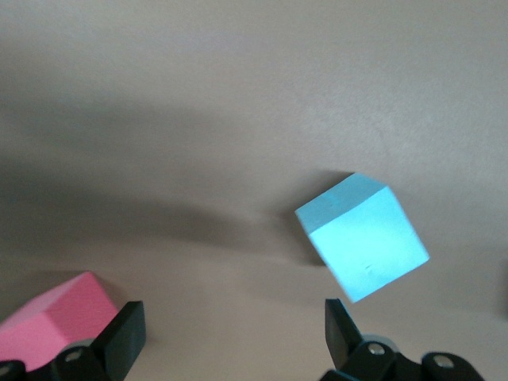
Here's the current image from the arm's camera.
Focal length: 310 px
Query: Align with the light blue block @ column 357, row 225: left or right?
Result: Right
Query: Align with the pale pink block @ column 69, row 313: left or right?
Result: Left
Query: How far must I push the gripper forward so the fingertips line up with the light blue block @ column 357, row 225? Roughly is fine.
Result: 4 cm
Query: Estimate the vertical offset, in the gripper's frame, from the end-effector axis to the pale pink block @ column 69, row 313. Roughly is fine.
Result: Down 4 cm
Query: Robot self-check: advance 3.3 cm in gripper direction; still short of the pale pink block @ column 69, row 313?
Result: Yes
